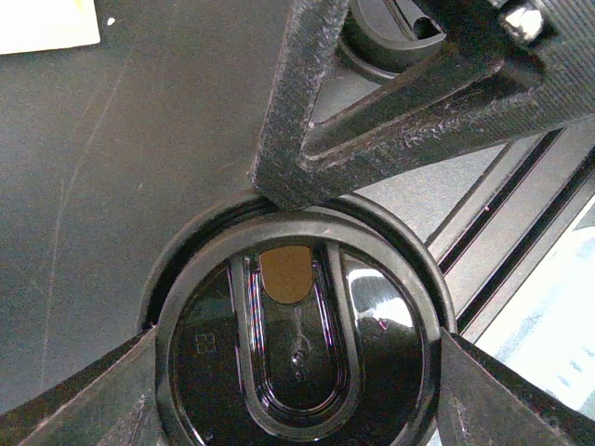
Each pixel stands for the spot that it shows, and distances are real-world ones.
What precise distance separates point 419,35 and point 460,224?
11.0cm

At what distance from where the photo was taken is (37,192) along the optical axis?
0.675ft

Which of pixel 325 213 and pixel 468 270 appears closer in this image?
pixel 325 213

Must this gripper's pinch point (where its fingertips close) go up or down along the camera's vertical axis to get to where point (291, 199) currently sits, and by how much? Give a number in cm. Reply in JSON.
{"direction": "up", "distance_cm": 4.0}

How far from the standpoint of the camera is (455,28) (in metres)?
0.07

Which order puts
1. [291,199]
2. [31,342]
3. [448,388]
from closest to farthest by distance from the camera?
[448,388] < [291,199] < [31,342]

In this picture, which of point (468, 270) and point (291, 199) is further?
point (468, 270)

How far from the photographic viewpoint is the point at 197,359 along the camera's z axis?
0.281 ft

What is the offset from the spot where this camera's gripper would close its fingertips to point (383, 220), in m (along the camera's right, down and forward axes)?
(0.022, -0.034, 0.003)

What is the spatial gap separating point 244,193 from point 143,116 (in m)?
0.15

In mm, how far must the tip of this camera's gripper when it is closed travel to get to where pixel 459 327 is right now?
151

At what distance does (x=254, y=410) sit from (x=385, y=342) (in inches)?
1.37

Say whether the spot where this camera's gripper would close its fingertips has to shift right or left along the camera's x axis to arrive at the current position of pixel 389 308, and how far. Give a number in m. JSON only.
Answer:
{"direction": "right", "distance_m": 0.021}

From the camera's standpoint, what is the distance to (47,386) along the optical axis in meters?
0.20

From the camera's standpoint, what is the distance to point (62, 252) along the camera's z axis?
8.07 inches

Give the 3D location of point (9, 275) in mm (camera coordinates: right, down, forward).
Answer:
(-163, 28, 203)

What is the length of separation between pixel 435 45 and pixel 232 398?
19.6cm

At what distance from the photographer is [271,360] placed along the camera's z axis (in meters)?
0.09

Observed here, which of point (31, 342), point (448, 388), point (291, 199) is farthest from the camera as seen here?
point (31, 342)

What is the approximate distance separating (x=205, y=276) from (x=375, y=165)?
4.6 cm

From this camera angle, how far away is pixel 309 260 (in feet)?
0.29

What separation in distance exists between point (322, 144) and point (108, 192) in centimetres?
15.8

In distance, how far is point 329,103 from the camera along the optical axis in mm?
215

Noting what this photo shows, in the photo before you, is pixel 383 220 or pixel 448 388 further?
pixel 383 220

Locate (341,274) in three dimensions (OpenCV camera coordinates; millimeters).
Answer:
(10, 12, 87)

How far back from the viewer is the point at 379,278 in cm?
8.8

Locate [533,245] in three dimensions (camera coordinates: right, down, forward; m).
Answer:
(0.140, 0.012, 0.215)
